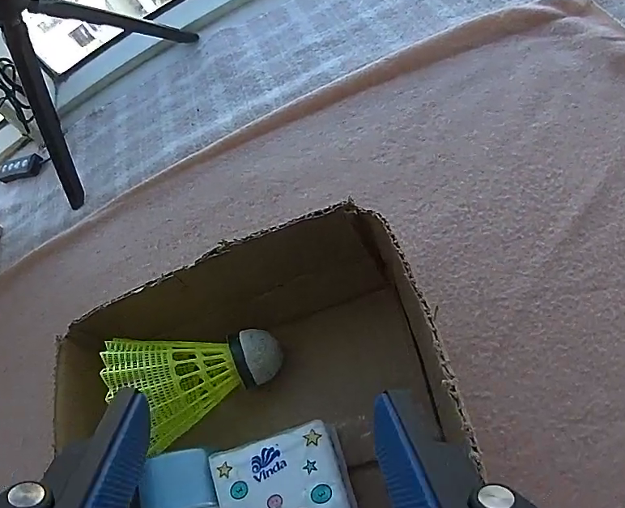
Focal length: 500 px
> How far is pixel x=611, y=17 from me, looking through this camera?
The depth is 24.3 cm.
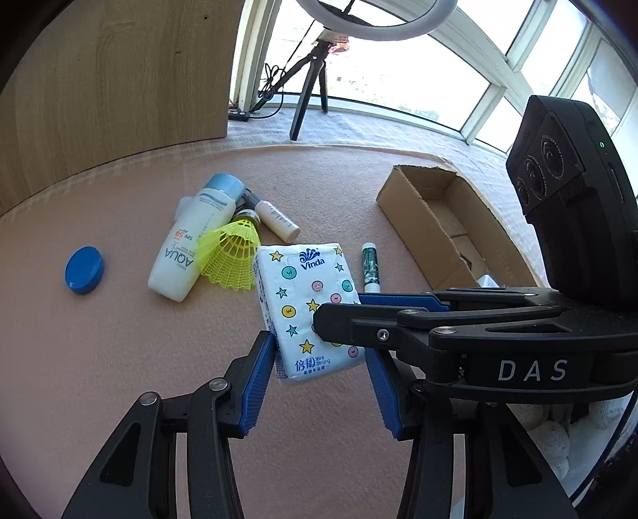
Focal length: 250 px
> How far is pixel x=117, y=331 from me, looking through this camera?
The depth is 14.8 cm.
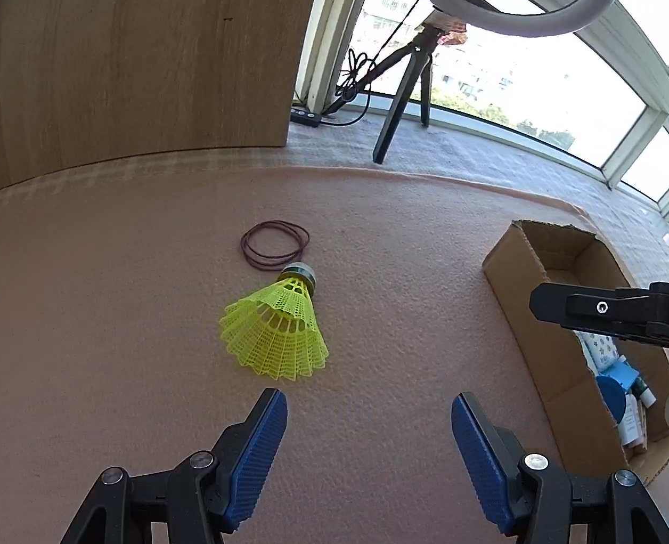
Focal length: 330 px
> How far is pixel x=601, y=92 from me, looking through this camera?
The depth is 53.3 cm.
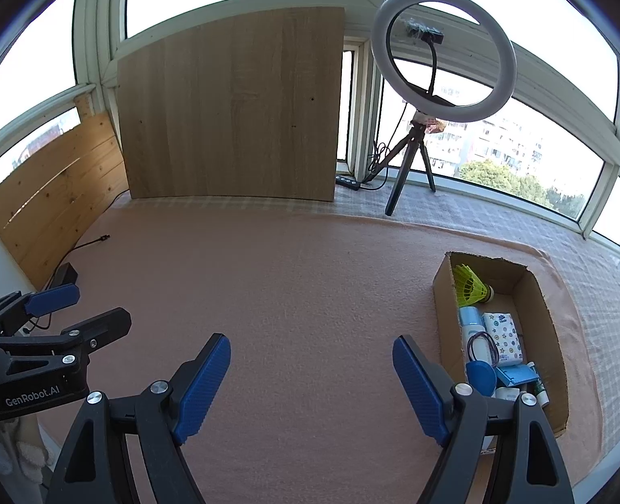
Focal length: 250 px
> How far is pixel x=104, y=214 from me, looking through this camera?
The depth is 45.7 cm.
